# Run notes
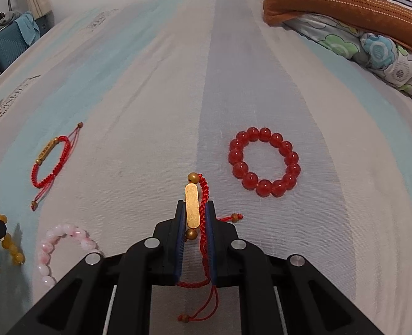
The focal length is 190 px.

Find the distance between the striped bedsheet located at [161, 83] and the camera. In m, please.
0.255 m
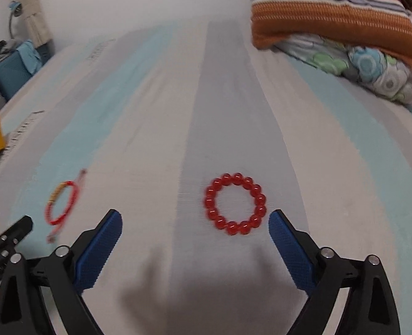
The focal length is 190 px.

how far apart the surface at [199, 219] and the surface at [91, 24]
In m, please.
1.258 m
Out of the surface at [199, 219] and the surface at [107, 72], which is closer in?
the surface at [199, 219]
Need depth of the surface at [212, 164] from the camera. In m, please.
0.250 m
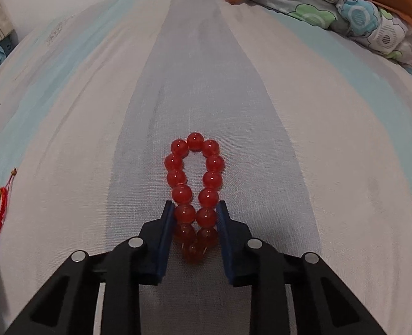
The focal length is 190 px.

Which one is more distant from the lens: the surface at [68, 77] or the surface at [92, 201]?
the surface at [68, 77]
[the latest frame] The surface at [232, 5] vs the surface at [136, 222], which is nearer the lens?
the surface at [136, 222]
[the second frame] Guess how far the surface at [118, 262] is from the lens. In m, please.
0.168 m
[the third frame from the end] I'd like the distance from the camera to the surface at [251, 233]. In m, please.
0.138 m
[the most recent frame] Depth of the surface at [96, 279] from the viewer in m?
0.060 m
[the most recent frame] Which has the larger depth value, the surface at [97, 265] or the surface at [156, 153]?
the surface at [156, 153]
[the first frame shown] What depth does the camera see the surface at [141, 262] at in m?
0.063 m
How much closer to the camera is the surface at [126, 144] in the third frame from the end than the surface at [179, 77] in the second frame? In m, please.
0.257 m
